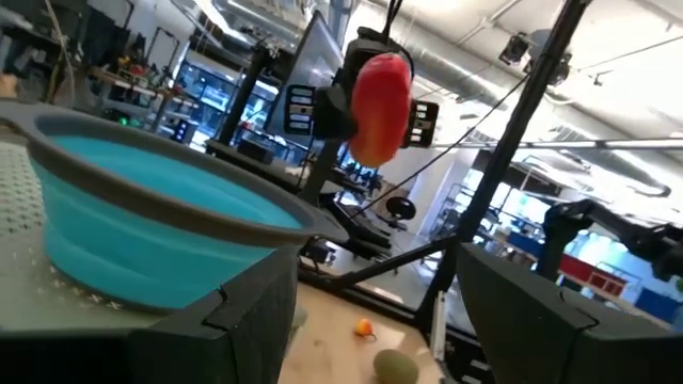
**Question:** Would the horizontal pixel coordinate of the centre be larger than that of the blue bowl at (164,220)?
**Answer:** Yes.

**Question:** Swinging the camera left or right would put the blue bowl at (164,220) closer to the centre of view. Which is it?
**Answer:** Left.

